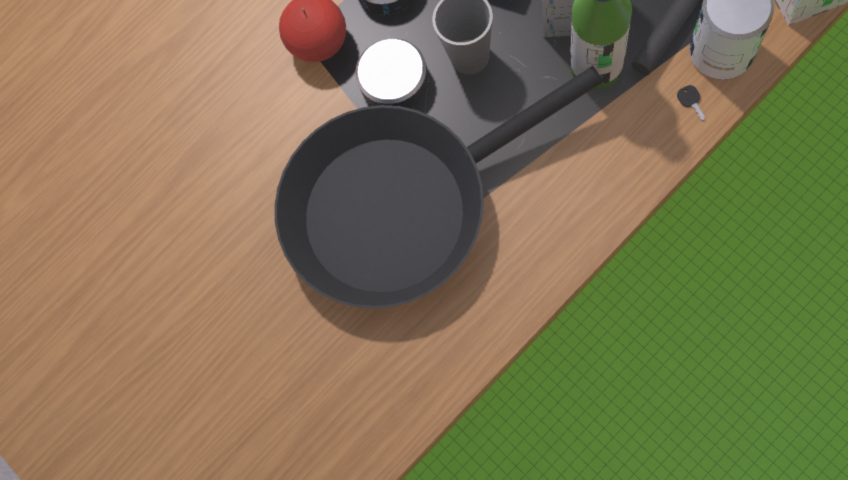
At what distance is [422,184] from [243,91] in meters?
0.261

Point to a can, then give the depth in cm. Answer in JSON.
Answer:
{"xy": [392, 73], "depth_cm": 114.1}

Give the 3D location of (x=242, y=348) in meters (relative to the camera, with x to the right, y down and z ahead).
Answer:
(-0.209, 0.125, 1.114)

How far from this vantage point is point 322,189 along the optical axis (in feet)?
3.765

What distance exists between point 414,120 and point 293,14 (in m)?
0.191

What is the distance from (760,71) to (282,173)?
0.566 m

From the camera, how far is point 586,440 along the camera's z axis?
5.816ft

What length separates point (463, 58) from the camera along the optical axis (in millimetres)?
1111

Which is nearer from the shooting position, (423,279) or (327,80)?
(423,279)

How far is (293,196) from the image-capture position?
112.7cm

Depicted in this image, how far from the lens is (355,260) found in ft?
3.672

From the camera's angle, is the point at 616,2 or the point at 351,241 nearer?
the point at 616,2

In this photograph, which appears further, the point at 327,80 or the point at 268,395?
the point at 327,80

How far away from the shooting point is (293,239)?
1112mm

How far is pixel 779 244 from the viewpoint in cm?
181.9

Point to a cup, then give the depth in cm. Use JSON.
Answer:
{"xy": [464, 28], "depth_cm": 115.0}

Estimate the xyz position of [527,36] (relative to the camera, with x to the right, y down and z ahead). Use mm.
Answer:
(125, -246, 1168)

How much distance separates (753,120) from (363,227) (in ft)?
3.497

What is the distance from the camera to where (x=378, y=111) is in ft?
3.688
